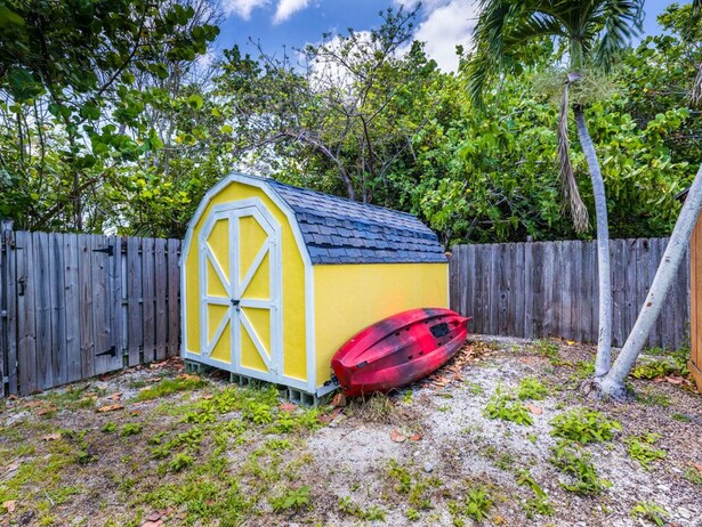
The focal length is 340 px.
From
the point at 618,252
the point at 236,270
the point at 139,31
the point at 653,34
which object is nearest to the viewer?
the point at 139,31

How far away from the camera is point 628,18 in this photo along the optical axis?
364 centimetres

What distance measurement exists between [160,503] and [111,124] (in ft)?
9.28

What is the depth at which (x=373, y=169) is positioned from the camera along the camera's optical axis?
31.2 feet

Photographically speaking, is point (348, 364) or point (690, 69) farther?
point (690, 69)

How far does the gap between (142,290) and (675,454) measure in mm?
6675

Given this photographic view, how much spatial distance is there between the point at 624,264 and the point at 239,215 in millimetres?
6141

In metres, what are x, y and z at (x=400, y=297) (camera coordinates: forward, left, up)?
(5.30, -0.76, -0.52)

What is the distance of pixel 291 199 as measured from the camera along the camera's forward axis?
414 centimetres

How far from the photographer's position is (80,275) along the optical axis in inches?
185

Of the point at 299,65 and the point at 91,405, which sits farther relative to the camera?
the point at 299,65

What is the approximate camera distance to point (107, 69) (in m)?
2.92

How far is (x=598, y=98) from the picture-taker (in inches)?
149

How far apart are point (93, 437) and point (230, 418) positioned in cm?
125

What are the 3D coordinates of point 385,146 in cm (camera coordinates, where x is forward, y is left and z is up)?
(932, -93, 319)

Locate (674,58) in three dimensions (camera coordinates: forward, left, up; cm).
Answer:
(691, -644, 409)

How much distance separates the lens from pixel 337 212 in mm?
4751

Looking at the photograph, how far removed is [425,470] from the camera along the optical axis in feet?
8.76

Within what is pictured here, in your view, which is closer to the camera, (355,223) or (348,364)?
(348,364)

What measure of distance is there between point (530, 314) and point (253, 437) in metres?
5.38

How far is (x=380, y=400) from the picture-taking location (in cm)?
372

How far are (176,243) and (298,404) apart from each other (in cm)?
377

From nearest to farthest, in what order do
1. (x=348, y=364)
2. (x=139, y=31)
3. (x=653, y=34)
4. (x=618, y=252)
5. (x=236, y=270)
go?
(x=139, y=31) < (x=348, y=364) < (x=236, y=270) < (x=618, y=252) < (x=653, y=34)
